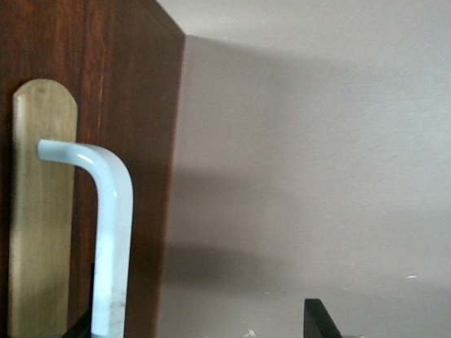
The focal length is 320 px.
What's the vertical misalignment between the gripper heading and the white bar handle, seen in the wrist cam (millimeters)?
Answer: The TCP, moving up or down in the tool frame to center on the white bar handle, needs to go 76 millimeters up.
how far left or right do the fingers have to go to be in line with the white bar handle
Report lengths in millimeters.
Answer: The left/right gap between the gripper fingers and the white bar handle measures 32 millimeters to the left.
